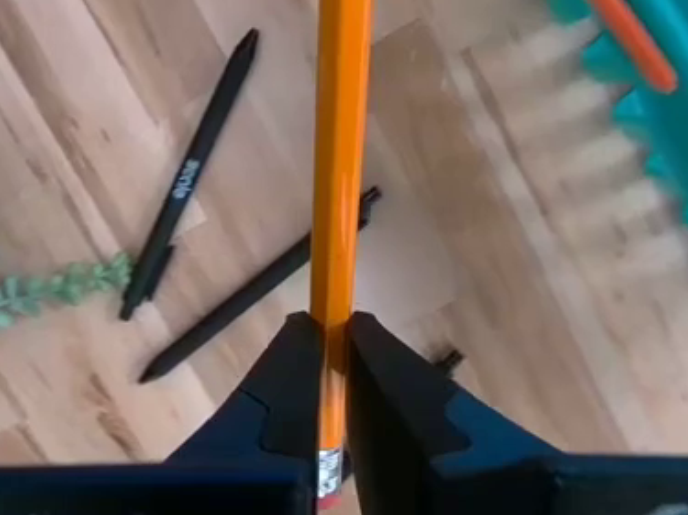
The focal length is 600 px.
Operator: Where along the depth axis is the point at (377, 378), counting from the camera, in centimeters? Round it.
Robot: Approximately 8 cm
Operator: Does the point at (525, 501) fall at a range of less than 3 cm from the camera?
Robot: No
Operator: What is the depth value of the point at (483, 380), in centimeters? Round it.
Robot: Approximately 29 cm
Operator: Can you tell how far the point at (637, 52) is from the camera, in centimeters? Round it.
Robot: Approximately 17 cm
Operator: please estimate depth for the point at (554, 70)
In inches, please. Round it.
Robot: Approximately 10 in
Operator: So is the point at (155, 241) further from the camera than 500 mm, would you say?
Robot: No
